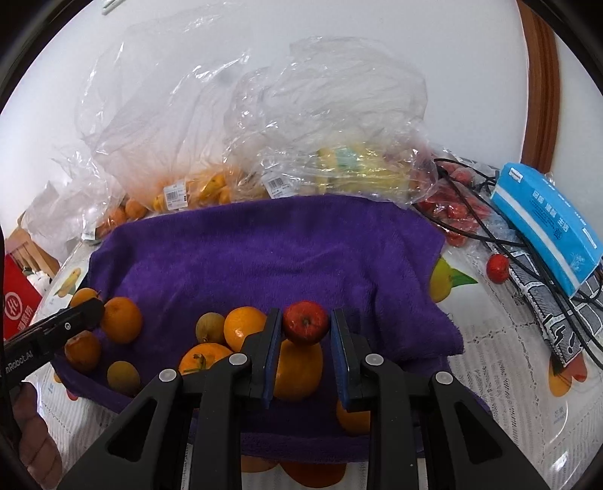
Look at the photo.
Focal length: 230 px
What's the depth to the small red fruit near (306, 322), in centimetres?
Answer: 10.9 centimetres
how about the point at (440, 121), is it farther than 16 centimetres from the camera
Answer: yes
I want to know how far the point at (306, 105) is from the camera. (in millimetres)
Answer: 165 millimetres
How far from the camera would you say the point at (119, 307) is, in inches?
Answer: 5.8 inches
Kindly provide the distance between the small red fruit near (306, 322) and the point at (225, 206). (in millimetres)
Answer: 169 millimetres
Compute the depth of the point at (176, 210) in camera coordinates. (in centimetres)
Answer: 29.7 centimetres
